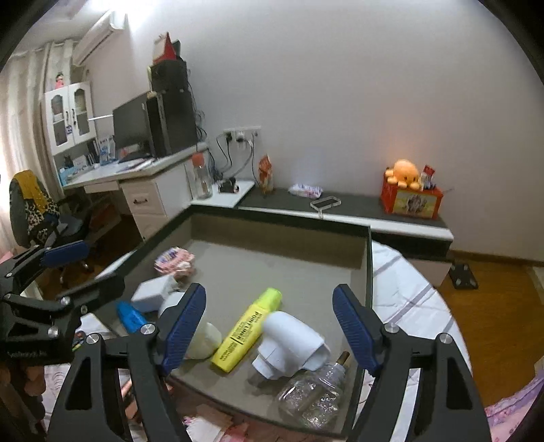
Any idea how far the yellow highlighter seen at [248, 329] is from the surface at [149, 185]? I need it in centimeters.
94.3 cm

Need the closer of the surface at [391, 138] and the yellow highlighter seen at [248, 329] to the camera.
the yellow highlighter seen at [248, 329]

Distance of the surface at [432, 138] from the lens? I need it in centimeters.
81.7 cm

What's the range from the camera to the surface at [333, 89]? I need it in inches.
34.3 in

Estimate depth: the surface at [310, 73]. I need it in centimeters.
85.4 cm

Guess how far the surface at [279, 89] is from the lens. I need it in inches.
37.3 in

